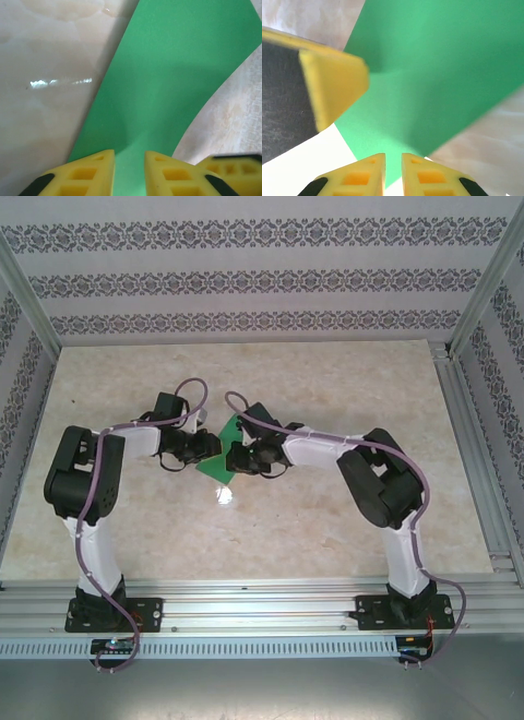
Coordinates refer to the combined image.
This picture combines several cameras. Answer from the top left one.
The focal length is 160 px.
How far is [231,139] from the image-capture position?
0.248m

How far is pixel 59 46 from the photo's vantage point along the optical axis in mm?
70

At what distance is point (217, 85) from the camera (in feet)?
0.503

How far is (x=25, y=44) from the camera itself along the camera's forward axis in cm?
6.2

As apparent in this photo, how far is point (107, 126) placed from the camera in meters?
0.092

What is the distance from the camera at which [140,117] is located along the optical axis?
107 mm

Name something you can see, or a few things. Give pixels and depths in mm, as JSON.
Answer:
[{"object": "glossy marbled table", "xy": [41, 131], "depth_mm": 70}]

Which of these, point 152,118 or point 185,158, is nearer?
point 152,118

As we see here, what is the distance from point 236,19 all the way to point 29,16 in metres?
0.155

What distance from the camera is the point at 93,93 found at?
0.084 m

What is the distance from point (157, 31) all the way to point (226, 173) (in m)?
0.103

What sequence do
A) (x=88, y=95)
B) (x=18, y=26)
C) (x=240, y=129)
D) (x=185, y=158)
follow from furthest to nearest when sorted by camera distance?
(x=240, y=129), (x=185, y=158), (x=88, y=95), (x=18, y=26)

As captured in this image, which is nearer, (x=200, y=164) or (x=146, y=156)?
(x=146, y=156)

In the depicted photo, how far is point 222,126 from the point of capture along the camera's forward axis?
214 millimetres

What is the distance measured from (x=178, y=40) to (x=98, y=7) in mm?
60

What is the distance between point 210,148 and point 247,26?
0.137 m

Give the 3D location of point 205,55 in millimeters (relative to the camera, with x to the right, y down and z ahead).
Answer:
(63, -36, 131)

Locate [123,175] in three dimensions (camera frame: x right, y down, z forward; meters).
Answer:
(-0.003, 0.051, 0.107)
